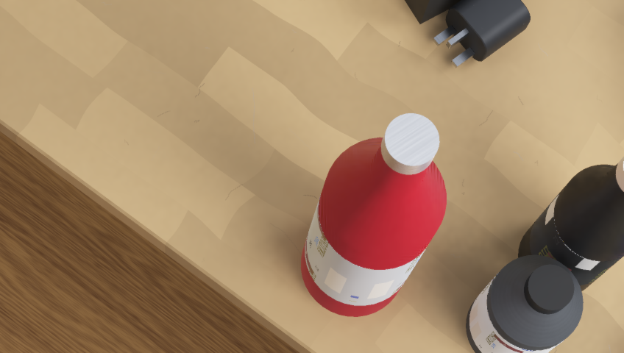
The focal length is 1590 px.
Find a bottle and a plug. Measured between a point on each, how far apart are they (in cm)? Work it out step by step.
Bottle: at (374, 218), depth ≈ 93.5 cm
Plug: at (483, 26), depth ≈ 116.9 cm
Difference in the image plane ≈ 16.2 cm
Depth difference = 116.9 − 93.5 = 23.4 cm
Total distance = √(difference in the image plane² + depth difference²) = √(16.2² + 23.4²) = 28.5 cm
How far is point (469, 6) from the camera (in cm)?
117.3
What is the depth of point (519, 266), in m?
1.051
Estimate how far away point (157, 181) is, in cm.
115.5
